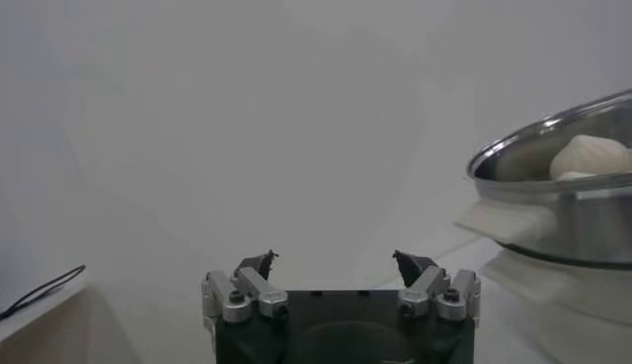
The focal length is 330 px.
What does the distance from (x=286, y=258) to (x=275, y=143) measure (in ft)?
0.748

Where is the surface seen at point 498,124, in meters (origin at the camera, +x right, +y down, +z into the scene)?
(0.360, -0.117, 0.643)

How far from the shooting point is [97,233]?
0.604 m

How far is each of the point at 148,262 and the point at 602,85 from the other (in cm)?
95.9

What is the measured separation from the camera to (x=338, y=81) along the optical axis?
1.974 feet

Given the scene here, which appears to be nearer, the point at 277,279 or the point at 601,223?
the point at 601,223

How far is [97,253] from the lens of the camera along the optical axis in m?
0.610

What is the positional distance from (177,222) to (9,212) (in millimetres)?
295

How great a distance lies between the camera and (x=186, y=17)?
55.8 centimetres

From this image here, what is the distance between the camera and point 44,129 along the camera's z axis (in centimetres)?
56.5

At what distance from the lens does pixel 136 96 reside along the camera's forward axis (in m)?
0.570

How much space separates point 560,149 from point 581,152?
5.7cm

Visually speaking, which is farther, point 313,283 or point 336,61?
point 313,283

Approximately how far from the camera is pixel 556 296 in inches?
10.03

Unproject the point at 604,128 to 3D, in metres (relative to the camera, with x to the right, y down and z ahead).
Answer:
(0.356, -0.068, 0.398)

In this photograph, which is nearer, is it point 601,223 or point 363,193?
point 601,223

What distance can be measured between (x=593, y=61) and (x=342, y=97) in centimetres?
50.3

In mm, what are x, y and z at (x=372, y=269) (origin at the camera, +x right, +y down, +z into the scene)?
(115, 178, 674)

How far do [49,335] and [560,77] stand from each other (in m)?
1.123

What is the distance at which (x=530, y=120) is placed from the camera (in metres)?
0.648

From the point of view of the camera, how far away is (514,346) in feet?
1.266
